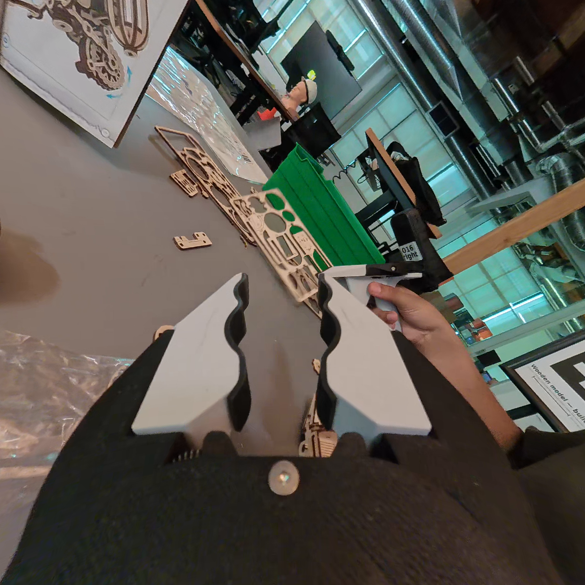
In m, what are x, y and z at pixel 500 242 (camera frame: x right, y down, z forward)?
(1.885, -0.442, 2.429)

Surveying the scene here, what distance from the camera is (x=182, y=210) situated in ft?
0.86

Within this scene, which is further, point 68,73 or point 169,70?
point 169,70

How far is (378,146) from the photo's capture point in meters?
1.54

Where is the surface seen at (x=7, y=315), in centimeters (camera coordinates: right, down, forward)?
(-12.5, 1.1, 11.2)

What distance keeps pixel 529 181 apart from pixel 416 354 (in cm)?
515.2

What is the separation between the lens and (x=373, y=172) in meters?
1.83

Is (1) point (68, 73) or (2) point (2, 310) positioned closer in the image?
(2) point (2, 310)

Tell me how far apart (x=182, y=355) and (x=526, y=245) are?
6.70m

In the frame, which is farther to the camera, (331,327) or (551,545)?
(551,545)

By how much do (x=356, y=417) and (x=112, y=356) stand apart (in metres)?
0.13

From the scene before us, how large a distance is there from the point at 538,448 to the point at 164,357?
38.7cm

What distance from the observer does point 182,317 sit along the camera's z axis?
188 millimetres

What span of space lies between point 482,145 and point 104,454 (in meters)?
6.00

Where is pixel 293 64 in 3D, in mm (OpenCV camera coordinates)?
(5, -2627, 3120)

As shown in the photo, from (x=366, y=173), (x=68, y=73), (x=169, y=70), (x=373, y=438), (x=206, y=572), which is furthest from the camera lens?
(x=366, y=173)

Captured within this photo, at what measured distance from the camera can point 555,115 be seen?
3156mm

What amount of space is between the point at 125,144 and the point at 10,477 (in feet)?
0.87

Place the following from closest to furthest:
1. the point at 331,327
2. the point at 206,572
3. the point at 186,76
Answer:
the point at 206,572 < the point at 331,327 < the point at 186,76

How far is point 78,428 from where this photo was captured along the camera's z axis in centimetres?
6.0

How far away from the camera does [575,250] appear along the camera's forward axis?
3322 mm

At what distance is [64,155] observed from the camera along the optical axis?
7.24 inches

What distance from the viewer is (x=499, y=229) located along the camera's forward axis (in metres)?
2.42
